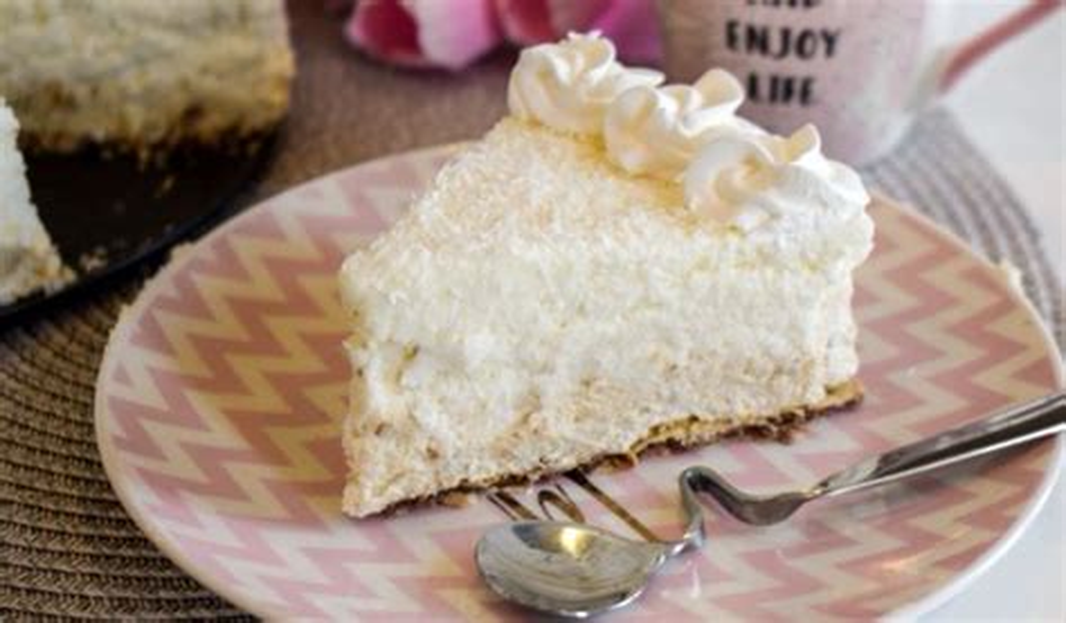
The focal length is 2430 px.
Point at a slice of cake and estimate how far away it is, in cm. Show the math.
Position in the image: (601, 284)
Edge pixels: (354, 392), (857, 176)
Span in pixels = sqrt((857 - 354)**2 + (392 - 176)**2) = 547 px
Real span ~ 10.4 cm
Distance = focal length * real span / span in pixels = 2430 * 10.4 / 547 = 46.2 cm
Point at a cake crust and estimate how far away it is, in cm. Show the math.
Position in the image: (662, 441)
Edge pixels: (374, 513), (860, 396)
Span in pixels = sqrt((860 - 374)**2 + (513 - 396)**2) = 500 px
Real span ~ 9.7 cm
Distance = focal length * real span / span in pixels = 2430 * 9.7 / 500 = 47.1 cm
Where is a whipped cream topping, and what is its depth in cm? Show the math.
Position in the image: (684, 138)
Edge pixels: (518, 61), (860, 210)
Span in pixels = sqrt((860 - 518)**2 + (210 - 61)**2) = 373 px
Real span ~ 7.2 cm
Distance = focal length * real span / span in pixels = 2430 * 7.2 / 373 = 46.9 cm
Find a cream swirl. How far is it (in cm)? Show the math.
Position in the image: (770, 181)
Edge pixels: (684, 174), (864, 187)
Span in pixels = sqrt((864 - 684)**2 + (187 - 174)**2) = 180 px
Real span ~ 3.4 cm
Distance = focal length * real span / span in pixels = 2430 * 3.4 / 180 = 45.9 cm
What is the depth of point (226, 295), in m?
0.50
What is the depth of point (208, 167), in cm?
55.9
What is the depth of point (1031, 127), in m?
0.59
